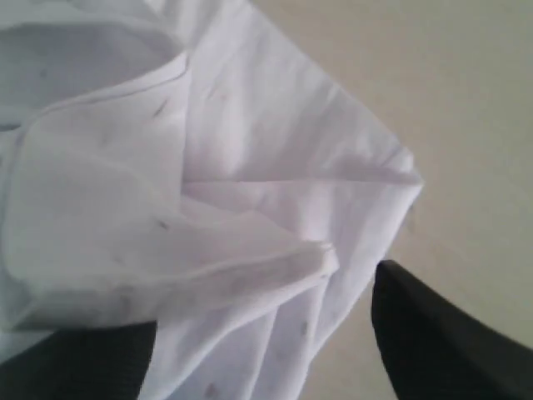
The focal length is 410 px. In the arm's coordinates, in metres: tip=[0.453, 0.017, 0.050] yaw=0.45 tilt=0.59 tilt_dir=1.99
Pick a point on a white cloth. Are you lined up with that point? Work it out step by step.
White cloth: at (198, 187)
Spot straight below the gripper: (266, 294)
Offset right in the picture ≈ -0.028 m
Offset up in the picture ≈ 0.043 m
Picture right, in the arm's axes = (cos(yaw), sin(yaw)) = (cos(0.45), sin(0.45)) = (0.900, 0.435)
Picture up, in the arm's axes = (-sin(yaw), cos(yaw)) = (-0.435, 0.900)
Move = offset right * picture right + offset up * picture up = -0.028 * (0.900, 0.435) + 0.043 * (-0.435, 0.900) = (-0.044, 0.027) m
Target = tip + move = (0.453, 0.017) + (-0.044, 0.027) = (0.409, 0.044) m
Length of the move = sqrt((-0.044)^2 + 0.027^2) = 0.052 m
Lined up (within 0.02 m)? 0.052 >= 0.02, so no
